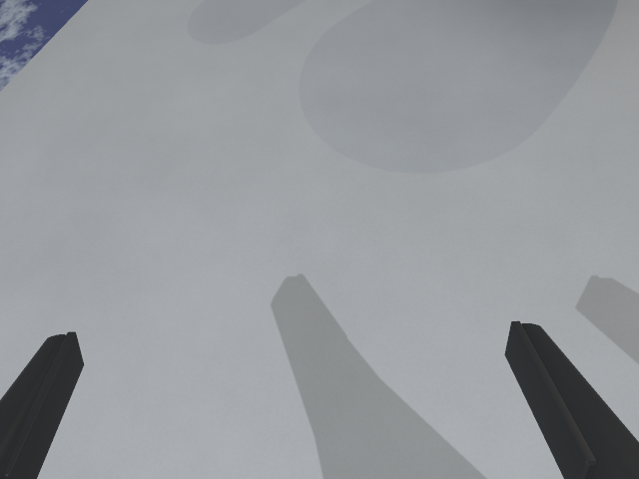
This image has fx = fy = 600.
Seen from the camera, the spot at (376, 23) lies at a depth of 26.2 centimeters.
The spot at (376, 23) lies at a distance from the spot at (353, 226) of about 10.4 centimeters.
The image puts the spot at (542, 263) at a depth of 19.1 centimeters.
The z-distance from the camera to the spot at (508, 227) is 19.9 centimeters.
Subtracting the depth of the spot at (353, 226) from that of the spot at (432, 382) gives -3.2 centimeters.
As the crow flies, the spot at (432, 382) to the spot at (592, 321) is 5.0 centimeters.
